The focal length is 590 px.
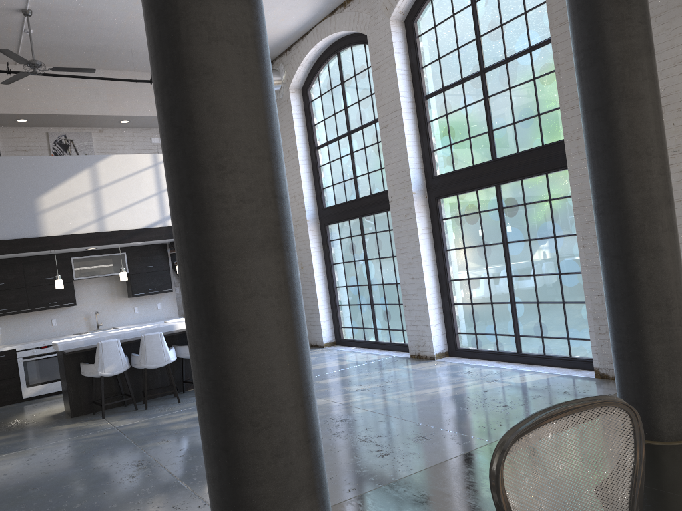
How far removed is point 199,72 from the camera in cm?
237

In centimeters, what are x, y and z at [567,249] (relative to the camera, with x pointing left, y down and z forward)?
(-250, -16, 654)

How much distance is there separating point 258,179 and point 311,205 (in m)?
8.35

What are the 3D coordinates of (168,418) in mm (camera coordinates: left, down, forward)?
(1972, 1769, 6766)

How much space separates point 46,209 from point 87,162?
2.91ft

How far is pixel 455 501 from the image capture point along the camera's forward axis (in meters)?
3.58

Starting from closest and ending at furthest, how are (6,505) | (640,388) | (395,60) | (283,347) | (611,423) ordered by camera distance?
(611,423) → (283,347) → (640,388) → (6,505) → (395,60)

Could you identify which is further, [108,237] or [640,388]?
[108,237]

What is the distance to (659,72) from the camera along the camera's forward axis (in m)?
5.16

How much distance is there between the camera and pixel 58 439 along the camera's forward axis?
21.3 ft

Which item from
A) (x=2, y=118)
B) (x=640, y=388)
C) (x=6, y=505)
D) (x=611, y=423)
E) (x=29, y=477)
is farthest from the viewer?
(x=2, y=118)

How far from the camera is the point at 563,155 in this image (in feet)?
20.9

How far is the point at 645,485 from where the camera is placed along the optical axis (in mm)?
3456

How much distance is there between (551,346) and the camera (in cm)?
687

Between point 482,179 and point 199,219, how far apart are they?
5568 mm

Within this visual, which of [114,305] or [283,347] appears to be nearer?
[283,347]

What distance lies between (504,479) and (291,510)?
4.21 ft

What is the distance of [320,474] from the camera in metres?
2.56

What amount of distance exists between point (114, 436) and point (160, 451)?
3.48 ft

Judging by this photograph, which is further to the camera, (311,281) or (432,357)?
(311,281)

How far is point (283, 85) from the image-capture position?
10.8 m

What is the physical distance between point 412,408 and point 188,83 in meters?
4.27

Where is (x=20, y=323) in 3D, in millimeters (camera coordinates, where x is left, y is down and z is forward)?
(5344, 986, 9841)
